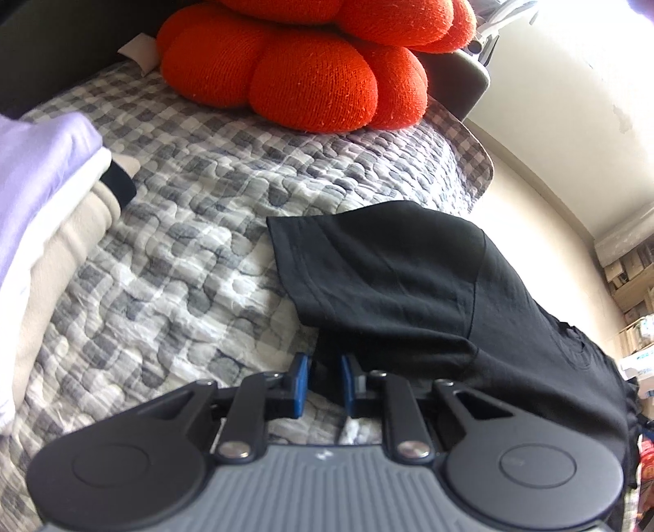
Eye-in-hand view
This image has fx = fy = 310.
* **direct distance the quilted grey-checked cover @ (x=184, y=254)–the black T-shirt @ (x=409, y=278):** 143 millimetres
* **the spot at (x=235, y=73) to the spot at (x=538, y=391) dist:** 361 millimetres
* **depth to the spot at (x=338, y=166):** 269 millimetres
* **camera range to the quilted grey-checked cover @ (x=184, y=254):** 177 millimetres
* **the black T-shirt @ (x=409, y=278) z-depth:** 190 millimetres
* **the spot at (x=266, y=273) distance from viewpoint:** 189 millimetres
* **distance the spot at (x=266, y=273) to the spot at (x=462, y=290):** 131 millimetres
* **the spot at (x=235, y=73) range from camera:** 221 millimetres
